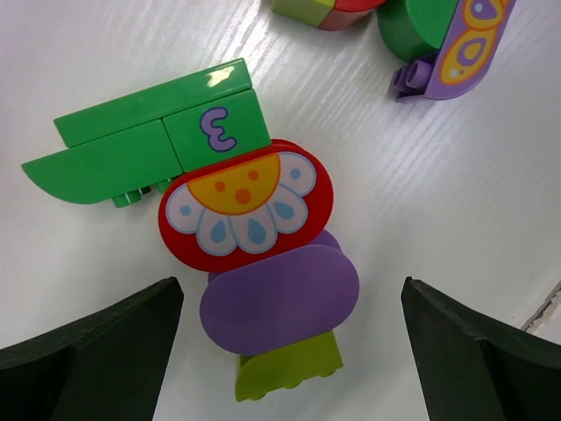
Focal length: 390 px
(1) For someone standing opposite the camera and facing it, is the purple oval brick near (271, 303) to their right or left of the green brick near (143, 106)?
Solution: Left.
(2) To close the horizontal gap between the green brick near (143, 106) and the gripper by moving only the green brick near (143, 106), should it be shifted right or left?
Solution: Right.
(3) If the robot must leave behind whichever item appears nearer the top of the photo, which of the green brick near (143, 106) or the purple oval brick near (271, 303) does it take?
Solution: The purple oval brick.
